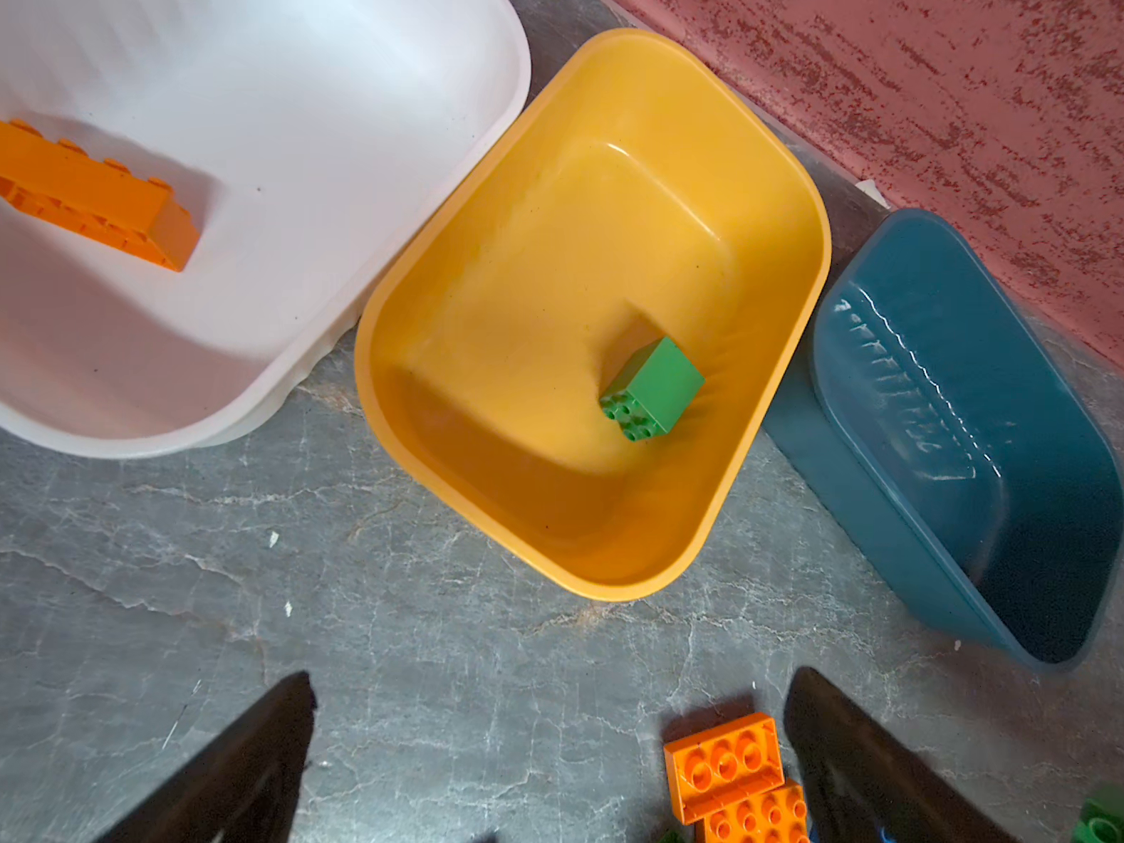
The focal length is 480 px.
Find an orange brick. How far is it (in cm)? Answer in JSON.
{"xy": [723, 763], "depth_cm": 25.5}
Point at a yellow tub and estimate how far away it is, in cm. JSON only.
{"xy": [633, 223], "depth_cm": 29.5}
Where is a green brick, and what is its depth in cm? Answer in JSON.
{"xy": [657, 384], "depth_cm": 24.6}
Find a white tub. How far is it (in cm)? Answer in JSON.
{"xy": [310, 117], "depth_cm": 24.3}
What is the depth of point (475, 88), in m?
0.250
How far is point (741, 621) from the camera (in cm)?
27.9
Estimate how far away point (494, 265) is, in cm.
26.2
